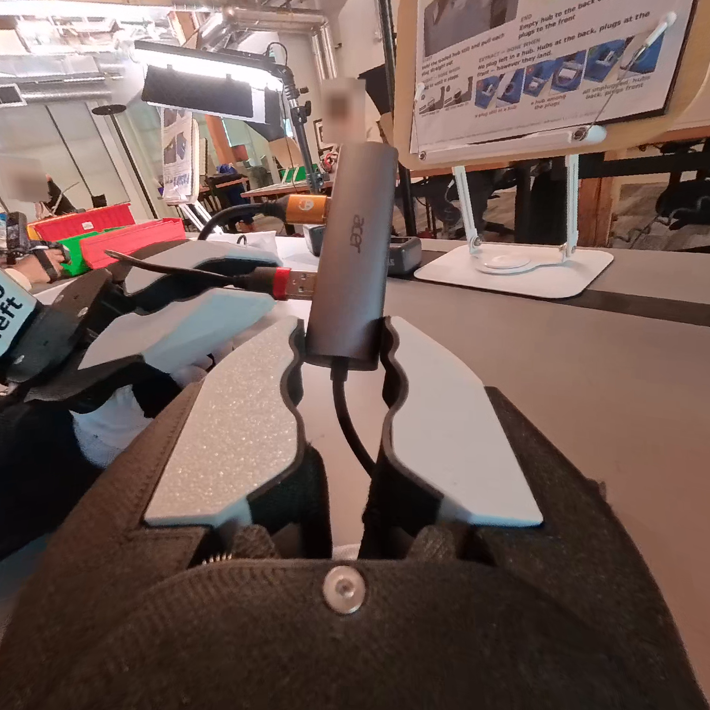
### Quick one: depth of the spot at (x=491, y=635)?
~1.9 inches

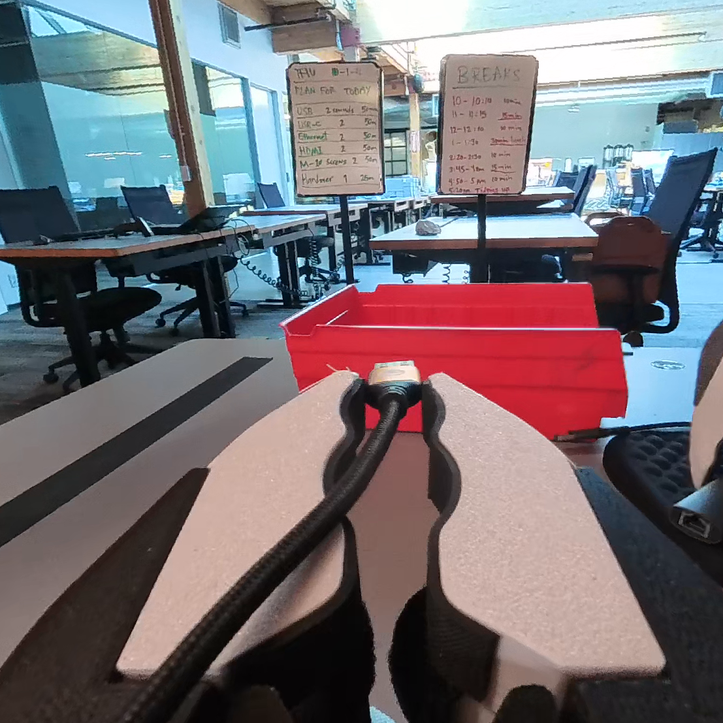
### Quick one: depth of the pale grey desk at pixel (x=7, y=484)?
~17.2 inches

